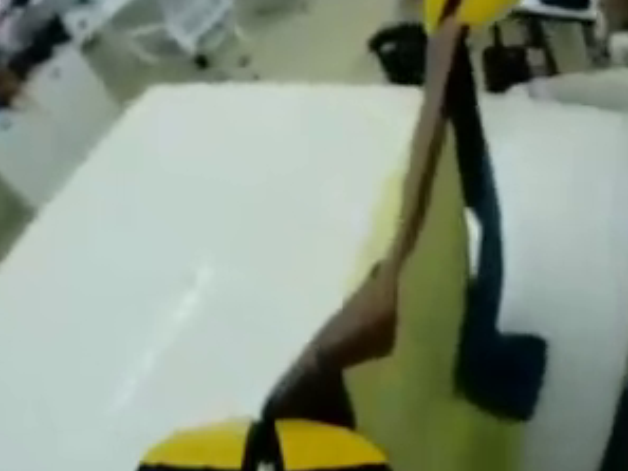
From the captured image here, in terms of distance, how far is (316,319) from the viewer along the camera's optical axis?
558 mm

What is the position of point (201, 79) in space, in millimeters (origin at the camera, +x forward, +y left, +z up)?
(2722, 708, 1017)

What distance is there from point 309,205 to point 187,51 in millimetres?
1756

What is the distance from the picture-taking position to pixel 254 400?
0.513m

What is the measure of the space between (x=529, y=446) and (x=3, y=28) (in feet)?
18.471

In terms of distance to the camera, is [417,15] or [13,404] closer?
[13,404]

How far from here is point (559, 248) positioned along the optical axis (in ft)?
1.650

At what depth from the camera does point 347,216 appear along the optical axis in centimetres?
64.7

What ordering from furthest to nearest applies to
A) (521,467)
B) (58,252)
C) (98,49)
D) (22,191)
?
(98,49), (22,191), (58,252), (521,467)

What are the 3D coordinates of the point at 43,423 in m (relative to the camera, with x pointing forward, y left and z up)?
(0.571, 0.418, -0.304)

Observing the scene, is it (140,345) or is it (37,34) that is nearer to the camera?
(140,345)

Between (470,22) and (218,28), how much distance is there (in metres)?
2.393

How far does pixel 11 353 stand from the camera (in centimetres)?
69.0

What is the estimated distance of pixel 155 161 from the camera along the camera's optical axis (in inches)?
36.08

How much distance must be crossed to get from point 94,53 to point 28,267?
11.240ft

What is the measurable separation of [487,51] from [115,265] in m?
1.784

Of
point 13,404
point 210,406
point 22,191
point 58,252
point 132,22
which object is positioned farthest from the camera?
point 132,22

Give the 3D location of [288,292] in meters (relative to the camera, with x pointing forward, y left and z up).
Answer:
(0.597, 0.033, -0.076)

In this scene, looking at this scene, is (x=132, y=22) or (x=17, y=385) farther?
(x=132, y=22)

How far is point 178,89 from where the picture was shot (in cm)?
110.7

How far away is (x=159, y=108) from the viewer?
107.3 centimetres

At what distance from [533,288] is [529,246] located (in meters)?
0.060

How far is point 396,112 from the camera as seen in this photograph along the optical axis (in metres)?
0.756
